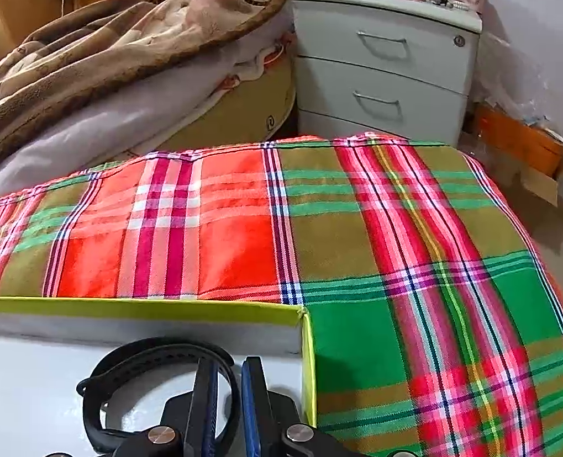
Operator: From the camera, how far is the surface at (110, 196)? A rough figure will do. Write numbers in words.
Robot: Twenty-one centimetres.
Operator: More than 40 centimetres between the camera and the surface at (288, 17)? Return a boolean.
Robot: True
Operator: Say how much deeper the surface at (358, 63) sits than the surface at (83, 308). A rough figure will do. Write numbers in words.
Robot: Fifty-three centimetres.
Operator: Using depth, how far is the surface at (425, 146) from the surface at (358, 63)? A rough figure will do. Write numbers in words.
Robot: Forty-nine centimetres.
